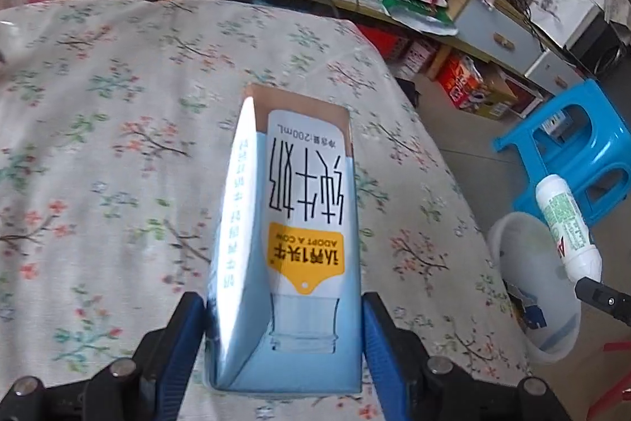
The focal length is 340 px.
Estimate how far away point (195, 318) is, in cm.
10.0
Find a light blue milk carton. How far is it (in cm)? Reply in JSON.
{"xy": [284, 293], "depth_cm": 10.4}
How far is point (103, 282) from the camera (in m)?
0.171
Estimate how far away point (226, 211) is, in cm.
11.4
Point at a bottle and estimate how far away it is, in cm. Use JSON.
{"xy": [559, 223], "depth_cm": 21.9}
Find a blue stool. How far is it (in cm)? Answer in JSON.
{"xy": [535, 144], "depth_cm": 83.9}
